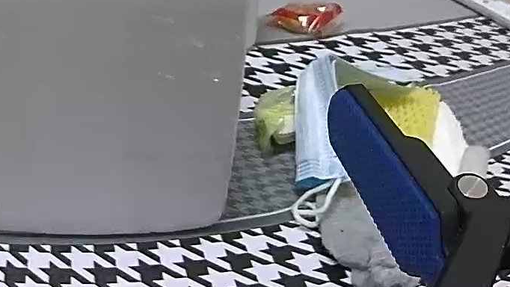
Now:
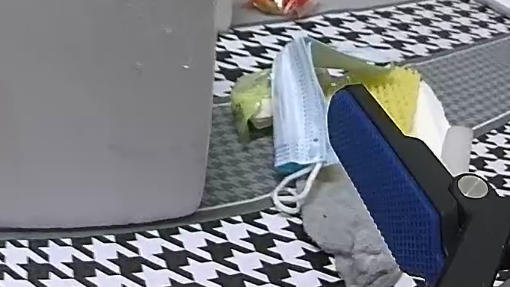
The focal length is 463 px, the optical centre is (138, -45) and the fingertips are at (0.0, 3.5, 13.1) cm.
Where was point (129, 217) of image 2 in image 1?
[152, 226]
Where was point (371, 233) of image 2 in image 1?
[385, 247]
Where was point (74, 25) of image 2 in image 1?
[106, 37]
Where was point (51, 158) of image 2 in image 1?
[77, 166]
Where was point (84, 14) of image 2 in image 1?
[111, 26]
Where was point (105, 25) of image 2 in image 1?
[137, 38]
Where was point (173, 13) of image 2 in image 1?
[204, 28]
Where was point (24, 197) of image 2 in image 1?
[45, 203]
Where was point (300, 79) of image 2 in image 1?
[323, 97]
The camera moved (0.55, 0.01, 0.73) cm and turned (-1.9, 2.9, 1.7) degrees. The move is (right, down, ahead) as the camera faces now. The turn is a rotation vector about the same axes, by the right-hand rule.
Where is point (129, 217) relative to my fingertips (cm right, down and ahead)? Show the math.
Same point in image 1: (152, 226)
Lens distortion: too large to triangulate
Estimated depth ~ 23.4 cm
Right of the camera ~ -0.5 cm
Down from the camera ~ 15.0 cm
From the fingertips = (right, down, depth) - fingertips = (-0.5, 15.0, 23.4) - (0.0, 3.5, 13.1) = (-0.5, 11.5, 10.3) cm
Would closing now pinch that exact spot? no
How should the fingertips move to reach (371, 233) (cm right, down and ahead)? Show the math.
Same point in image 1: (385, 247)
Lens distortion: too large to triangulate
Estimated depth ~ 18.1 cm
Right of the camera ~ 11.9 cm
Down from the camera ~ 14.1 cm
From the fingertips = (right, down, depth) - fingertips = (11.9, 14.1, 18.1) - (0.0, 3.5, 13.1) = (11.9, 10.6, 5.0) cm
Would closing now pinch that exact spot? no
